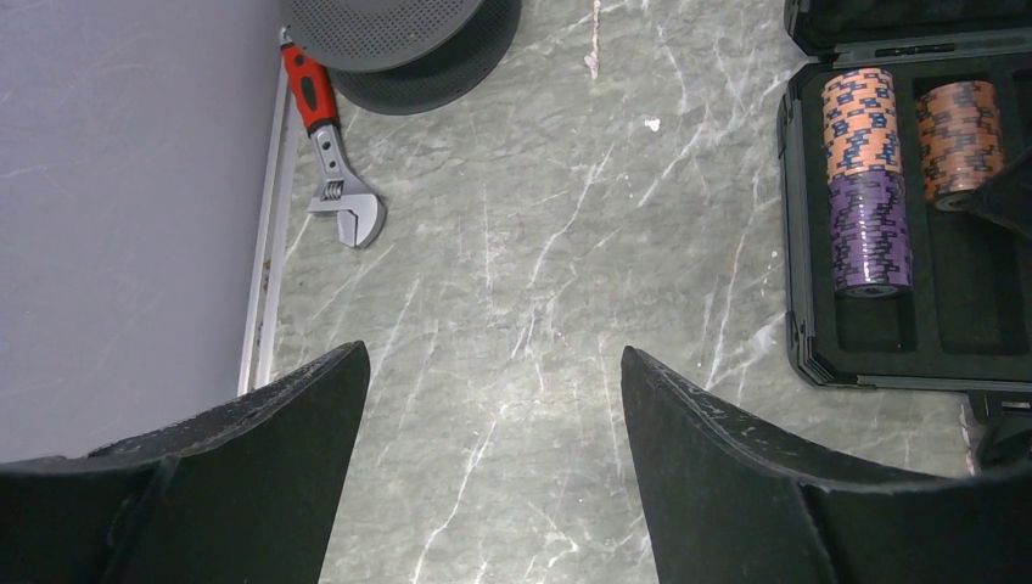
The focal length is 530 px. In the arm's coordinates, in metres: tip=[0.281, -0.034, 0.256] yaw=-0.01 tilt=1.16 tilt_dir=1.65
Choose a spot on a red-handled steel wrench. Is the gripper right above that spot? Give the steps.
Red-handled steel wrench: pixel (346, 200)
Spot straight below the gripper: (575, 407)
Error right in the image: about -0.190 m
Error up in the image: about 0.172 m
Image right, in the arm's axes = (cos(yaw), sin(yaw)) = (cos(-0.01), sin(-0.01)) = (1.000, -0.010)
Image up, in the arm's axes = (-sin(yaw), cos(yaw)) = (0.010, 1.000)
Move = error right * image right + error up * image up = -0.190 * (1.000, -0.010) + 0.172 * (0.010, 1.000) = (-0.188, 0.174) m
New position = tip + move = (0.281, -0.034) + (-0.188, 0.174) = (0.093, 0.140) m
Length of the move = sqrt((-0.188)^2 + 0.174^2) = 0.256 m
Lined up (within 0.02 m)? 0.256 >= 0.02, so no
